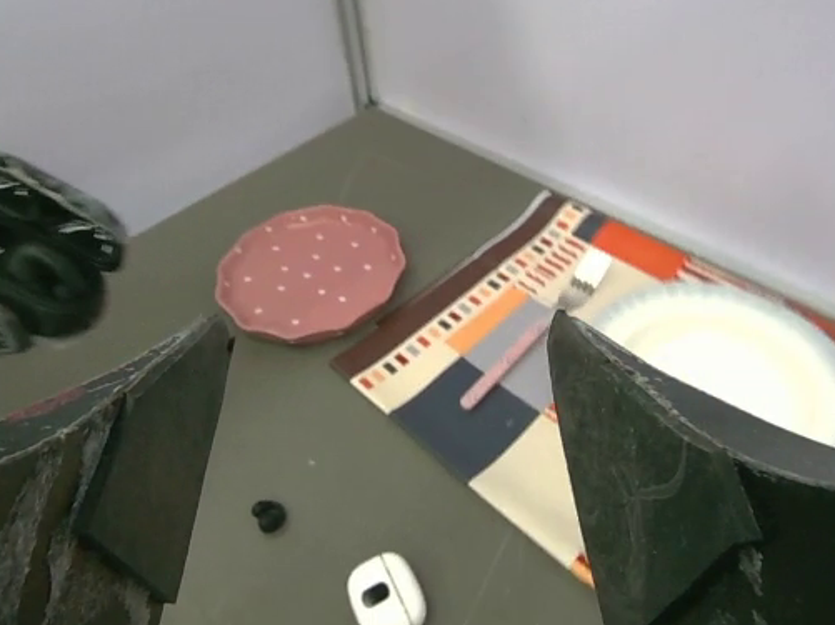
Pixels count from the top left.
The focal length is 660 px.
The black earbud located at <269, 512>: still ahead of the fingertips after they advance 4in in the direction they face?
No.

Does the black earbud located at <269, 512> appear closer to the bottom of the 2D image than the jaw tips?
Yes.

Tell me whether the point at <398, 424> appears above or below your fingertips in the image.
Below.

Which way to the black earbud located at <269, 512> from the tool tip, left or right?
left

